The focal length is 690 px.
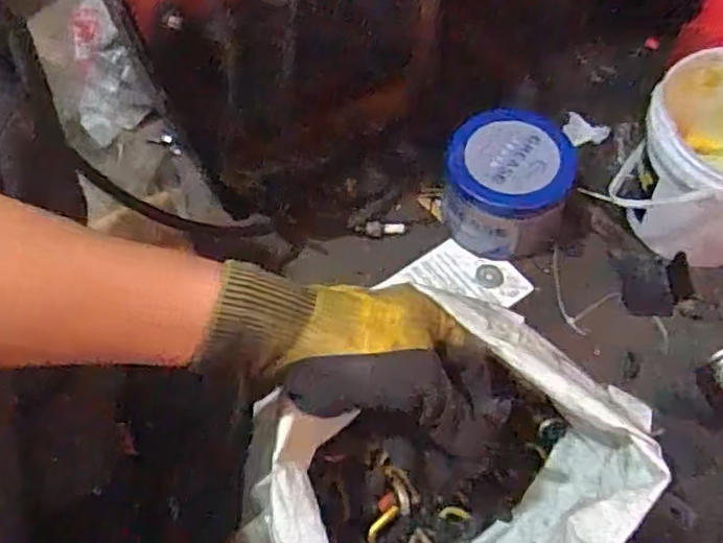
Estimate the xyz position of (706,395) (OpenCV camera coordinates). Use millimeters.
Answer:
(297, 107, 593)

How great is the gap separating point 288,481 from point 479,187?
0.355m

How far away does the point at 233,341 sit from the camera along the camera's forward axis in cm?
35.5

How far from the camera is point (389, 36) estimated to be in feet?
2.246

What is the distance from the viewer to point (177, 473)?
518 mm

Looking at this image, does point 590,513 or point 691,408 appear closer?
point 590,513

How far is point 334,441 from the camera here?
51.2 centimetres

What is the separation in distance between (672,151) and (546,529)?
0.345m

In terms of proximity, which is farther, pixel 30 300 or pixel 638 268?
pixel 638 268

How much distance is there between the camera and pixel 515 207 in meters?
0.647

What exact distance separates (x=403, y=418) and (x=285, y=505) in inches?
5.14

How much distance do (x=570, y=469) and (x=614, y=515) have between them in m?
0.090

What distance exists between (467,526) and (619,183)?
1.338 feet

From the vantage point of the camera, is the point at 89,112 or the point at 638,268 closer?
the point at 638,268

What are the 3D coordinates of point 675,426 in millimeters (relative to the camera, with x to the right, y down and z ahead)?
(275, 136, 602)

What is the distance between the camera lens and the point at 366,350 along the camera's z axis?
1.154 ft

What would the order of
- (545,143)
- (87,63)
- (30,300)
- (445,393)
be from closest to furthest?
(30,300), (445,393), (545,143), (87,63)

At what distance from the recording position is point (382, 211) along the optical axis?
2.467 feet

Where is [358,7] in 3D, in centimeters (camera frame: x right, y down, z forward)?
(-0.2, -24.3, 63.5)

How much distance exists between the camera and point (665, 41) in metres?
0.813

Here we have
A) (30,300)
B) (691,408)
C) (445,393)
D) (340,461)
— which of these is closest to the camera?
(30,300)

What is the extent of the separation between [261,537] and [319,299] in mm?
178

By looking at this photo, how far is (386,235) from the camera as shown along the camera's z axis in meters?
0.737
